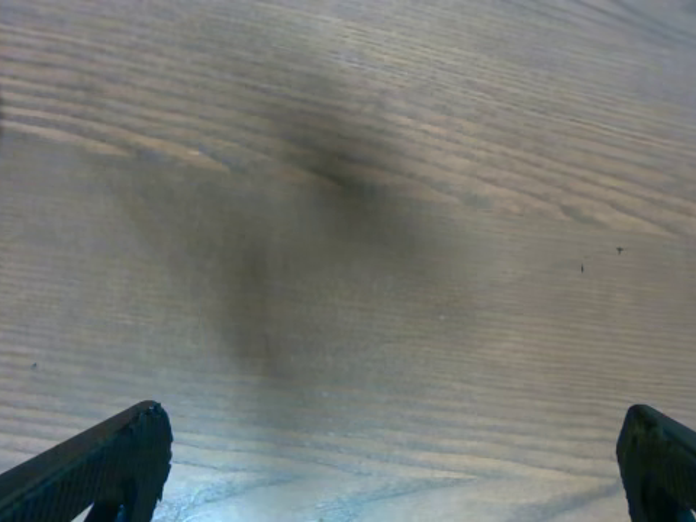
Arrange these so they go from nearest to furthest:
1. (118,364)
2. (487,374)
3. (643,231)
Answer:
(118,364) → (487,374) → (643,231)

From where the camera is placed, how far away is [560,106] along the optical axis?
370 millimetres

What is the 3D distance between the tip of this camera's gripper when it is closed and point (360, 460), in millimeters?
200

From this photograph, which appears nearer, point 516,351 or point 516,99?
point 516,351

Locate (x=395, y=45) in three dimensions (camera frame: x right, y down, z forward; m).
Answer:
(0.037, -0.167, 0.362)

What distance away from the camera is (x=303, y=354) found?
0.289m

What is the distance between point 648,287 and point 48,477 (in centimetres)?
37.9

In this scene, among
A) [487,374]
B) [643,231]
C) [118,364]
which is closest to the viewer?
[118,364]

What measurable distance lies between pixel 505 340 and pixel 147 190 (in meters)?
0.250

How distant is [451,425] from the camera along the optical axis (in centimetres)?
28.9

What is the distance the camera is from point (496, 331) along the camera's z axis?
31.0cm

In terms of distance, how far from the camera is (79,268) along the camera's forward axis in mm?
286

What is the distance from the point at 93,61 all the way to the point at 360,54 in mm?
181

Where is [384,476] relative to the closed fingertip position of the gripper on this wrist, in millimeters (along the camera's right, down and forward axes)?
(15, 93, 181)

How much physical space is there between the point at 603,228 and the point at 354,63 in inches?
8.92

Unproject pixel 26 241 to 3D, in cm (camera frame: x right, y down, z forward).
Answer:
(-18.4, -1.1, 28.6)

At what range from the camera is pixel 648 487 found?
0.080m

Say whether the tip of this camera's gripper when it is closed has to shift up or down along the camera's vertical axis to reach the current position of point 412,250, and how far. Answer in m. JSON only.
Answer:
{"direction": "up", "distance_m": 0.041}

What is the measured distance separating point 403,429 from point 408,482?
3.0 cm

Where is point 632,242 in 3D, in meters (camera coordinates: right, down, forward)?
(0.220, -0.014, 0.344)

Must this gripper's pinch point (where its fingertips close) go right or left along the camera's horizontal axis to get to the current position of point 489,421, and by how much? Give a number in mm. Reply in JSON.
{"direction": "right", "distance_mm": 83}

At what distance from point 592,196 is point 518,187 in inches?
2.47

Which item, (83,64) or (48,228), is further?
(83,64)

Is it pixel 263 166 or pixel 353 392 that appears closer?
pixel 353 392

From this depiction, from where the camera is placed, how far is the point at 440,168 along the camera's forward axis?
1.107 ft

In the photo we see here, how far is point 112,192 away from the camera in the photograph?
0.988ft

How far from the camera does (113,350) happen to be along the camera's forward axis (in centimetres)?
27.6
